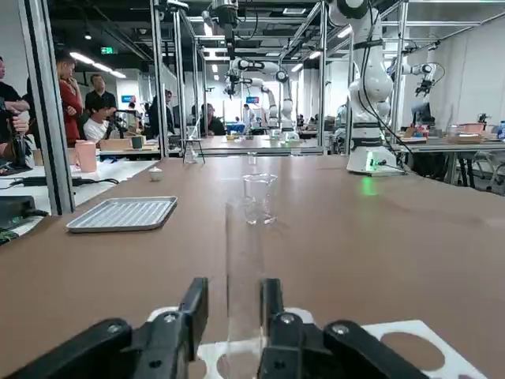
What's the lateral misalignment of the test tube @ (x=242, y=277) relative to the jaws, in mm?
4 mm to the right
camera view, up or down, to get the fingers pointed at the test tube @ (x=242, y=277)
up
